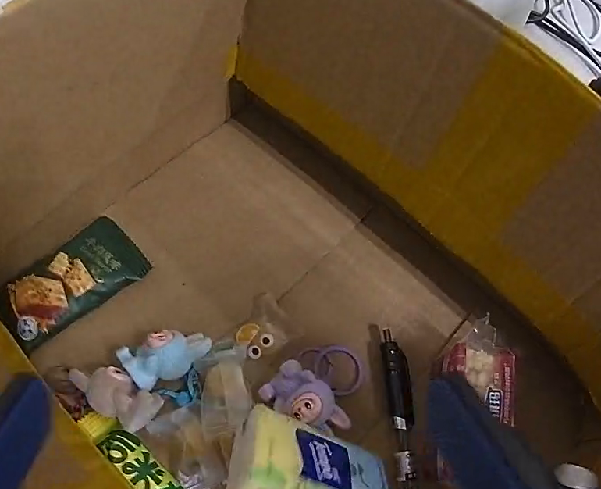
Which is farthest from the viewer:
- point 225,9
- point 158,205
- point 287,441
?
point 158,205

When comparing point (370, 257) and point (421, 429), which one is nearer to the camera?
point (421, 429)

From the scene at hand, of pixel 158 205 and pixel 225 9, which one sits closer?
pixel 225 9

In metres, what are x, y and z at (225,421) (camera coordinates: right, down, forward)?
(-0.036, 0.089, 0.228)

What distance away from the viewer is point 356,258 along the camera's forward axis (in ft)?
0.96

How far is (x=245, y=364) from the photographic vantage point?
0.24 m

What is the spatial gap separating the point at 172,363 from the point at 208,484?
6.5 centimetres

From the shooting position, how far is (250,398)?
0.767ft

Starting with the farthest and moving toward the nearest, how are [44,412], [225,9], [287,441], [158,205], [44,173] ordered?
1. [158,205]
2. [225,9]
3. [44,173]
4. [287,441]
5. [44,412]

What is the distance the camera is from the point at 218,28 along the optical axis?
248 mm

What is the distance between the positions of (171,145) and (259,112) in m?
0.07

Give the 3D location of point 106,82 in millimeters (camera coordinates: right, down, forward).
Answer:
(-93, -79, 211)

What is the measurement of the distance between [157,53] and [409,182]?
0.15 meters

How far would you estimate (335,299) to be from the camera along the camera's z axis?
0.917ft

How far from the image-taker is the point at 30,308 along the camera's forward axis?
23.5 centimetres

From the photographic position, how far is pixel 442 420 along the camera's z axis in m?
0.10

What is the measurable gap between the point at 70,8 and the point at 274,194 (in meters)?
0.17

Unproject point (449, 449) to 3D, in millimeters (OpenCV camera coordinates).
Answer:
(35, 46, 99)

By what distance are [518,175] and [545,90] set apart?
0.144 feet

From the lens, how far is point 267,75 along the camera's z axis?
27.2 cm

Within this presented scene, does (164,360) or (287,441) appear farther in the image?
(164,360)

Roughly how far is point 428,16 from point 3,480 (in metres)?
0.22

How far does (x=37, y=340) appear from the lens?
9.15 inches
